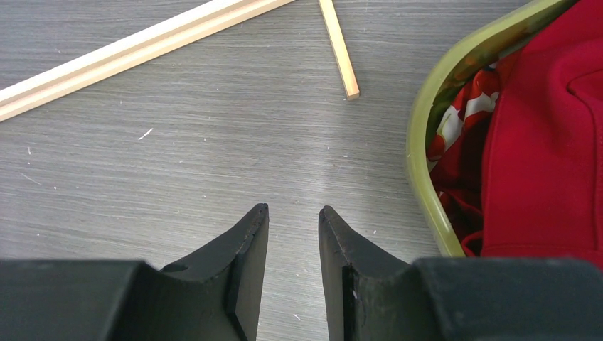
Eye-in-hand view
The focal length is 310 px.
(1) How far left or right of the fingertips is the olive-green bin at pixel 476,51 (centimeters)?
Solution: Right by 11 cm
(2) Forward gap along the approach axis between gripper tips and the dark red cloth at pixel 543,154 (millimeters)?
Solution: 22 mm
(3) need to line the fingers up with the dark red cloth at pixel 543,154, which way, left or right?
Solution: Right
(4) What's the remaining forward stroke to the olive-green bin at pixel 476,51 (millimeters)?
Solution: 89 mm
